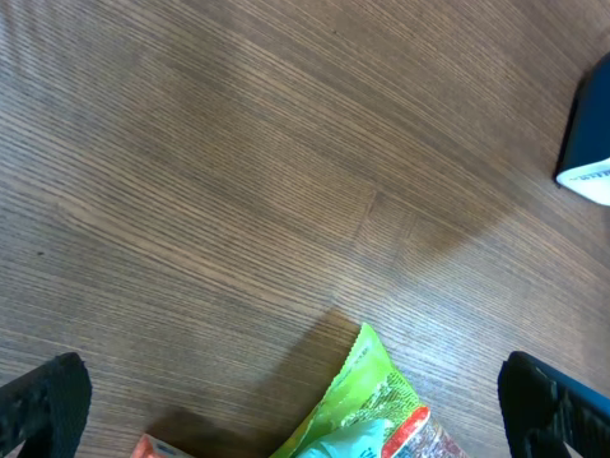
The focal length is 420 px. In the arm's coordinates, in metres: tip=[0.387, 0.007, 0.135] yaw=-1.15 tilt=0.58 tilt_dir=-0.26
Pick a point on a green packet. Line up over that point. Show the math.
Green packet: at (369, 393)
Spot straight below the gripper: (192, 283)
Gap right in the image ≈ 0.109 m
Gap up in the image ≈ -0.073 m
Image right, in the arm's axes = (cos(yaw), sin(yaw)) = (cos(-1.15), sin(-1.15)) = (0.408, -0.913)
Image up, in the arm's axes = (-sin(yaw), cos(yaw)) = (0.913, 0.408)
Move = gap right · image right + gap up · image up = 0.109 · (0.408, -0.913) + (-0.073) · (0.913, 0.408) = (-0.022, -0.129) m
New position = tip + move = (0.387, 0.007) + (-0.022, -0.129) = (0.365, -0.122) m
Length of the move = √((-0.022)² + (-0.129)²) = 0.131 m
Lined up to begin with (within 0.02 m)? 0.131 ≥ 0.02, so no
